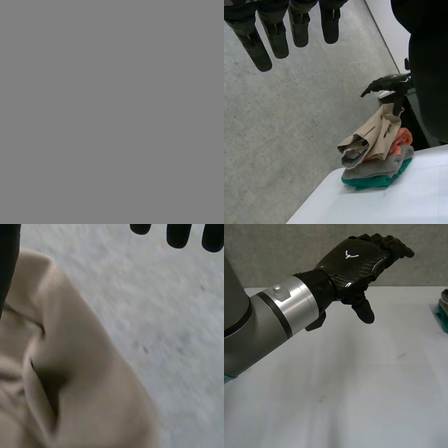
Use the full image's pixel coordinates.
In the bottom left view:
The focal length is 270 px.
Point x=140, y=372 from point x=196, y=290, distance? I need it in cm. Digits only.
21.3
how far away is point x=210, y=446 from the camera in this shot
I need it in cm. Digits only.
57.1
How far off is point x=140, y=372 from whoever took this picture? I need it in cm. Digits only.
57.9
